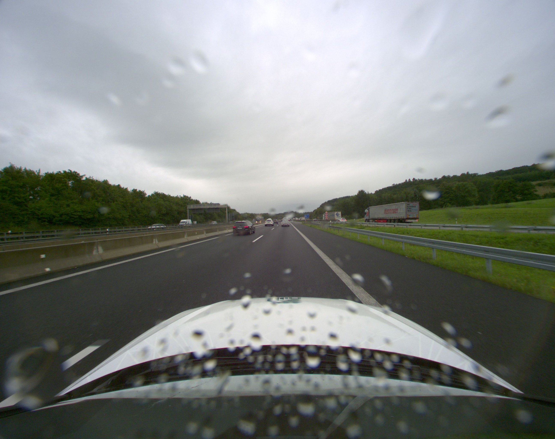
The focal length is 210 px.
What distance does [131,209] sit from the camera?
6091 cm

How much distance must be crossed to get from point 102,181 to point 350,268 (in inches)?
2842

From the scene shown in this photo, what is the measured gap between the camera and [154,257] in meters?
8.90

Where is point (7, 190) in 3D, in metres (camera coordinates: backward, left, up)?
(-34.76, 45.89, 4.67)

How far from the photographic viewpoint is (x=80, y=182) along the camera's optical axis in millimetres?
50003

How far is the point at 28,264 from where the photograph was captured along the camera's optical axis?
19.4 feet

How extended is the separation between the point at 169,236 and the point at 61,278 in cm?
759

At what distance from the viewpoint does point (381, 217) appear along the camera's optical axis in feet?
151

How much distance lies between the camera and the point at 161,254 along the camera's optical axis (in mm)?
9591

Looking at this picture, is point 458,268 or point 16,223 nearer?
point 458,268

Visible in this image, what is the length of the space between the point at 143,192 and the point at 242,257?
7723cm

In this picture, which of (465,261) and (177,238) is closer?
(465,261)

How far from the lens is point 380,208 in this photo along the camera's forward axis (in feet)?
151

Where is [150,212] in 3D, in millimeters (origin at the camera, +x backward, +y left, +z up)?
(-65298, 41121, 1751)

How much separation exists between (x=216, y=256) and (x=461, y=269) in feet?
27.5

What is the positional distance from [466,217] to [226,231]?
140 ft

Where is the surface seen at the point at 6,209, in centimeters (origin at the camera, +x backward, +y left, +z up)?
(-3392, 4493, 145)

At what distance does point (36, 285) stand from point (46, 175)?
5532cm

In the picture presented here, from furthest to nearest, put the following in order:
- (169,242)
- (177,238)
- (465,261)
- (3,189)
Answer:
1. (3,189)
2. (177,238)
3. (169,242)
4. (465,261)

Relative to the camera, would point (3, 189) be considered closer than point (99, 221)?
Yes

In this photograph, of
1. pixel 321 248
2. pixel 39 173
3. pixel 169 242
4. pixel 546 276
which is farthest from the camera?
pixel 39 173

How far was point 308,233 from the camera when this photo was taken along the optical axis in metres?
21.7

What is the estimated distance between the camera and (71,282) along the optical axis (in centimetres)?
536
